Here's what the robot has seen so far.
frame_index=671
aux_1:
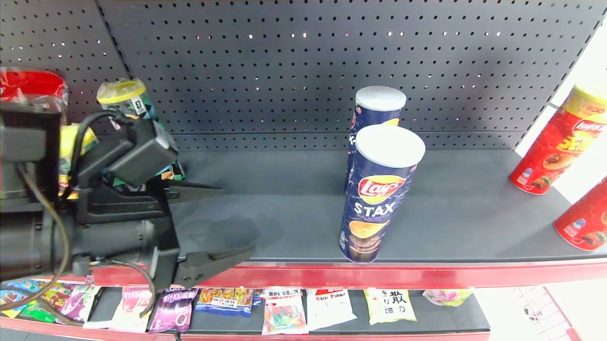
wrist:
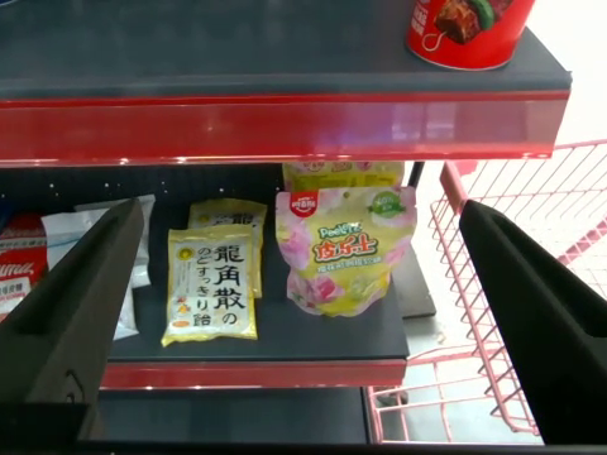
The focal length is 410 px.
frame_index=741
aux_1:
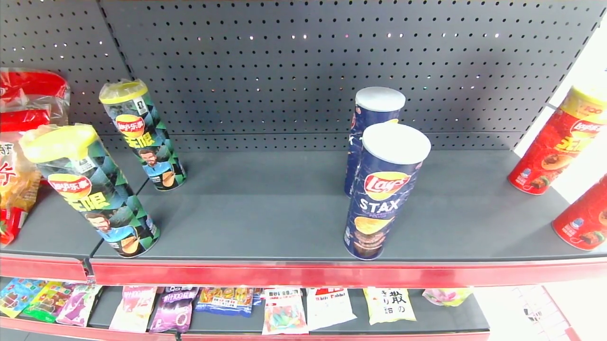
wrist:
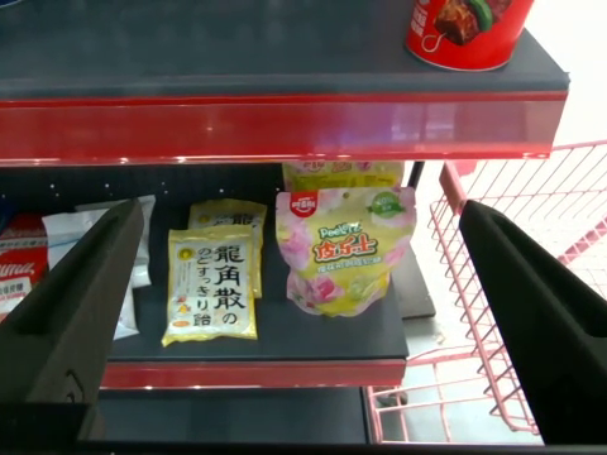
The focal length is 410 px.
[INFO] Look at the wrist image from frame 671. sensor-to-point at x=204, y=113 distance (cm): 24
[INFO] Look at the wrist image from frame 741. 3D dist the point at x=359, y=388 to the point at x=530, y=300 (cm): 96
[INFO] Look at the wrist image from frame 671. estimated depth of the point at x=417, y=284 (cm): 130
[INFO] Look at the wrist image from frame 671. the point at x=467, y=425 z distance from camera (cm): 101
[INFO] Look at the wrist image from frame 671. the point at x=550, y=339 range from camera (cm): 9
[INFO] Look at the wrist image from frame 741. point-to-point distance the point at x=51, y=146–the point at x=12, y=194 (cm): 57
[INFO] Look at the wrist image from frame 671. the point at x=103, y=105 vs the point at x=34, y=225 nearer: point at x=103, y=105
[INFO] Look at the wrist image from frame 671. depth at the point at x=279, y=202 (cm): 52
